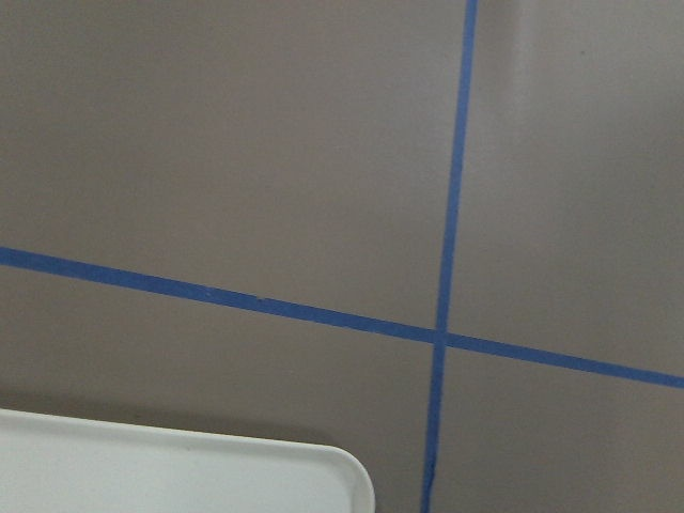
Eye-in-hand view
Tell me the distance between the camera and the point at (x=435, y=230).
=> 40 centimeters
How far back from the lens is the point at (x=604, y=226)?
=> 47 centimeters
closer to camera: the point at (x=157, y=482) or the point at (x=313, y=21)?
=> The point at (x=157, y=482)
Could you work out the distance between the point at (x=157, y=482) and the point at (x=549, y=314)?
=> 33 centimeters
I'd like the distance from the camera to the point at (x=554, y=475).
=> 41 centimeters
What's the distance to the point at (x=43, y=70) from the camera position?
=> 30 centimeters
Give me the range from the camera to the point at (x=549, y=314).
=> 43 centimeters
